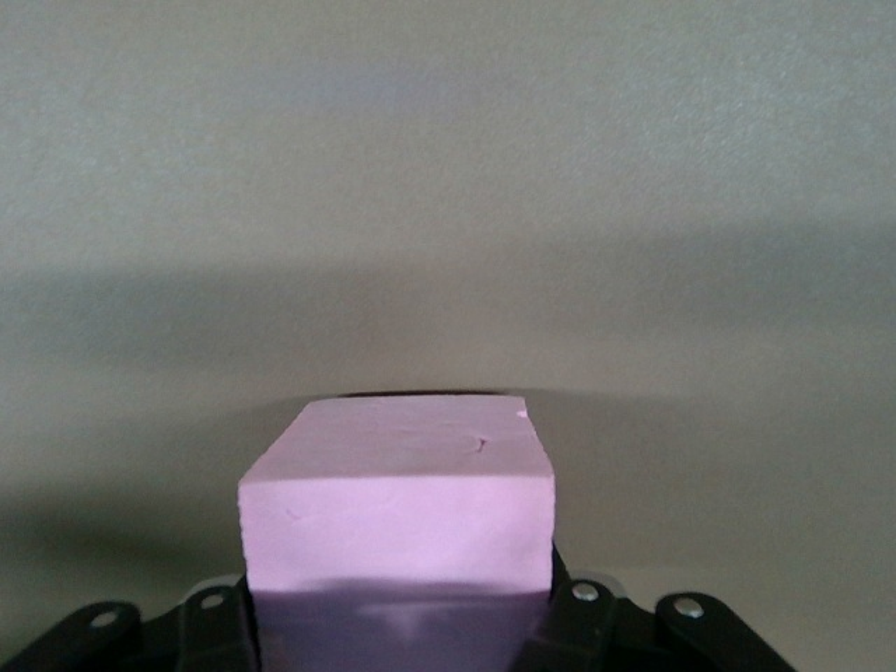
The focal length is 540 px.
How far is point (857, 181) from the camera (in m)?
0.16
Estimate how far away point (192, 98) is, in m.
0.15
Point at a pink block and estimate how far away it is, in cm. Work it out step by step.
Pixel: (396, 514)
Edge pixels: (242, 533), (552, 533)
Size in the image = 552 - 242 = 310 px
Actual size: about 6.2 cm
Distance from the camera = focal length * actual size / size in the image = 540 * 6.2 / 310 = 10.8 cm
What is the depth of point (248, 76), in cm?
15.4
